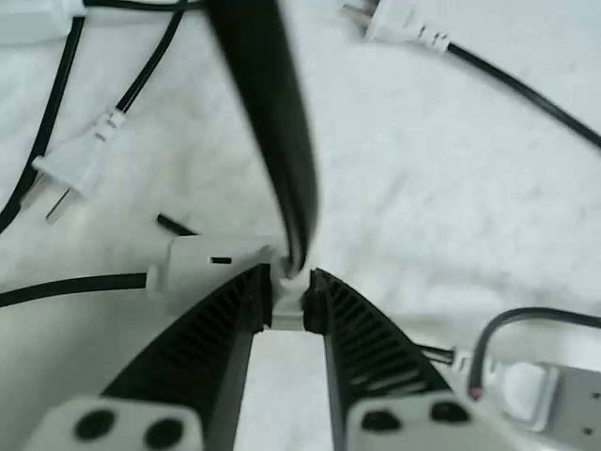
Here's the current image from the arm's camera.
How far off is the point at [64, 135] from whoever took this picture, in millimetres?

180 millimetres

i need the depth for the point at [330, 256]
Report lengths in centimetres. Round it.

18 centimetres

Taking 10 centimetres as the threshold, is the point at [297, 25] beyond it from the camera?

yep

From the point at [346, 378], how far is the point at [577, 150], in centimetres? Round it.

17 centimetres

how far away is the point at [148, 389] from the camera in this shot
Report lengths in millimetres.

83 millimetres

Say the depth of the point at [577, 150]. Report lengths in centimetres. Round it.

20 centimetres

